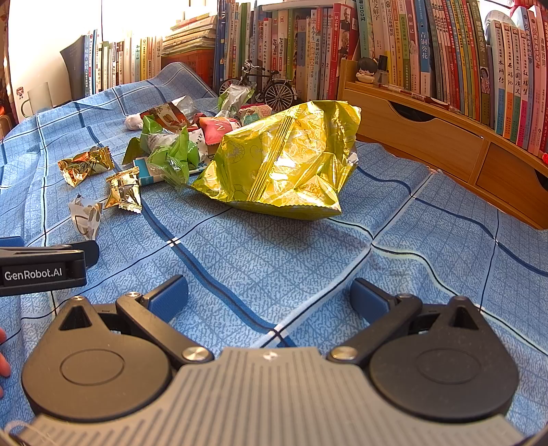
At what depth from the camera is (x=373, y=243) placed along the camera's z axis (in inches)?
7.08

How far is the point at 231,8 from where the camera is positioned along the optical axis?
0.430 meters

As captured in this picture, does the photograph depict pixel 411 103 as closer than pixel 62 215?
No

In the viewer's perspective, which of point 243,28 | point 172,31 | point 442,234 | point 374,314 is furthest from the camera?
point 172,31

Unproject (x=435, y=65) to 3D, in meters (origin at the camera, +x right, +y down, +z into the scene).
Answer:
(0.262, -0.246, 0.292)

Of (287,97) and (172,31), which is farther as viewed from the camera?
(172,31)

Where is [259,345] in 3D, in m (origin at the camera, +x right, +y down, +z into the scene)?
(-0.006, 0.063, 0.116)

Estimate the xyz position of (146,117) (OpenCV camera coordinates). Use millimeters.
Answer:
(-143, -115, 249)

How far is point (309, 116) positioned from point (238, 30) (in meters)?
0.434

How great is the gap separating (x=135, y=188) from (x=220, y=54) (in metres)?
0.478

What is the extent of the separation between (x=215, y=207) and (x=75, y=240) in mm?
133

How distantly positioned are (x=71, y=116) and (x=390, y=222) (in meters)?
0.638

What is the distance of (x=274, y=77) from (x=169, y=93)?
0.892 ft

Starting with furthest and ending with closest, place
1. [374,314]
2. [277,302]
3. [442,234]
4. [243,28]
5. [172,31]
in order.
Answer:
[172,31] → [243,28] → [442,234] → [277,302] → [374,314]

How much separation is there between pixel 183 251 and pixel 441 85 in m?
0.431

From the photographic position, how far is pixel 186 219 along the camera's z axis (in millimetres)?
199

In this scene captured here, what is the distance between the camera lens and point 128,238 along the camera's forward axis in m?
0.182

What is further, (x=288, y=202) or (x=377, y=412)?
(x=288, y=202)

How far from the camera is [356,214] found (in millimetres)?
207

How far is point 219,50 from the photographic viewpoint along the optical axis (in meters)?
0.511

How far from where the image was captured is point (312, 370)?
49mm

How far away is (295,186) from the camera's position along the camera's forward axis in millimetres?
193

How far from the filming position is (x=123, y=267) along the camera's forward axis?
0.159 metres
